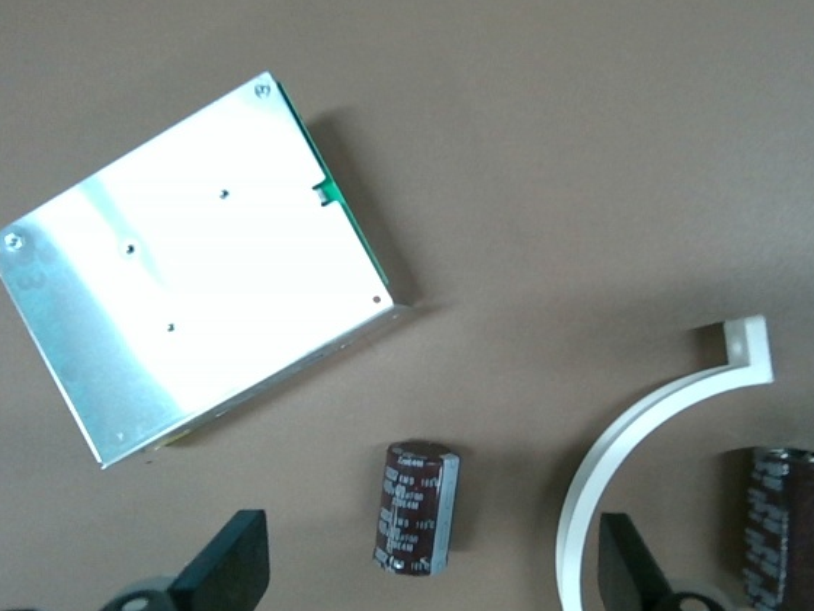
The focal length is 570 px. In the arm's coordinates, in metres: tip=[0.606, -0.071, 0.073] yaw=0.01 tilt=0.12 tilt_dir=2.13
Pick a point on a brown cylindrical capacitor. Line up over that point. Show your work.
Brown cylindrical capacitor: pixel (420, 474)
Spot straight below the gripper: (451, 491)
Offset right in the picture ≈ -0.011 m
Offset up in the picture ≈ 0.008 m
Picture right, in the arm's axes = (cos(yaw), sin(yaw)) = (cos(0.01), sin(0.01)) = (1.000, 0.010)
Picture up, in the arm's axes = (-sin(yaw), cos(yaw)) = (-0.010, 1.000)
Move = offset right * picture right + offset up * picture up = -0.011 * (1.000, 0.010) + 0.008 * (-0.010, 1.000) = (-0.011, 0.008) m
New position = tip + move = (0.606, -0.071) + (-0.011, 0.008) = (0.595, -0.063) m
Length of the move = sqrt((-0.011)^2 + 0.008^2) = 0.014 m
Lined up already (within 0.02 m)? 0.014 < 0.02, so yes
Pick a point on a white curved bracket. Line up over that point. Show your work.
White curved bracket: pixel (749, 367)
Spot straight below the gripper: (451, 491)
Offset right in the picture ≈ 0.112 m
Offset up in the picture ≈ 0.047 m
Picture right, in the arm's axes = (cos(yaw), sin(yaw)) = (cos(0.01), sin(0.01)) = (1.000, 0.010)
Picture up, in the arm's axes = (-sin(yaw), cos(yaw)) = (-0.010, 1.000)
Move = offset right * picture right + offset up * picture up = 0.112 * (1.000, 0.010) + 0.047 * (-0.010, 1.000) = (0.112, 0.048) m
New position = tip + move = (0.606, -0.071) + (0.112, 0.048) = (0.718, -0.023) m
Length of the move = sqrt(0.112^2 + 0.048^2) = 0.122 m
Lined up already (within 0.02 m)? 0.122 >= 0.02, so no
